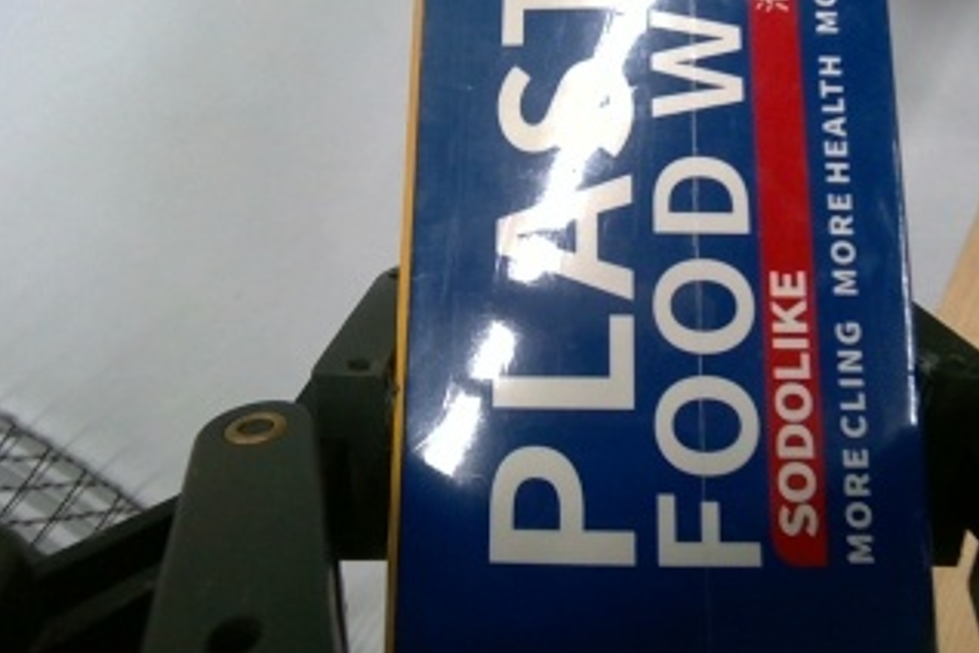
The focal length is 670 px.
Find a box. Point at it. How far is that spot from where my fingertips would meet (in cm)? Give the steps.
Where the fingertips would meet: pixel (614, 308), depth ≈ 11.2 cm
Box: pixel (660, 475), depth ≈ 7.2 cm
Ahead = object depth - fingertip depth = 7.2 - 11.2 = -4.0 cm
Right of the fingertips ≈ 0.2 cm
Down from the fingertips ≈ 1.7 cm
Total distance = sqrt(ahead^2 + right^2 + down^2) = sqrt((-4.0)^2 + 0.2^2 + 1.7^2) = 4.4 cm
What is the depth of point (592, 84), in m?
0.08
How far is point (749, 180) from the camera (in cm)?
7.9
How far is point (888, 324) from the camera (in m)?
0.07
